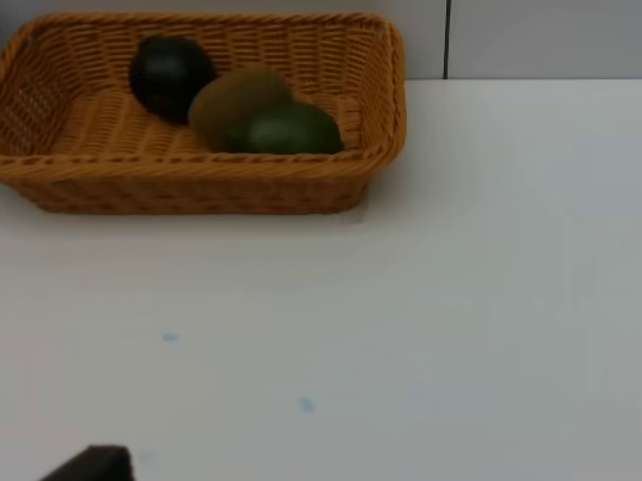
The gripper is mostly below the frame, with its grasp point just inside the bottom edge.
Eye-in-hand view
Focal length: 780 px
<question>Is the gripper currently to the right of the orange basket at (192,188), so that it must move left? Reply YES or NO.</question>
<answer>YES.</answer>
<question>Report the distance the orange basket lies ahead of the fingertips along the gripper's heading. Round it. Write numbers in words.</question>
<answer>Forty-one centimetres.</answer>
